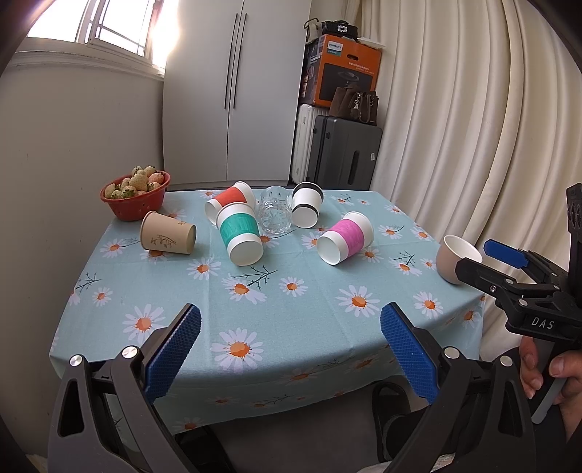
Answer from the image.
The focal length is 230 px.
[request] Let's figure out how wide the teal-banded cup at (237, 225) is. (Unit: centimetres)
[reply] 6.0 cm
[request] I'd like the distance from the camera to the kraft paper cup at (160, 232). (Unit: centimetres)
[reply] 32.4 cm
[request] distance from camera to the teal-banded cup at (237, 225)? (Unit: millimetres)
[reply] 347 mm
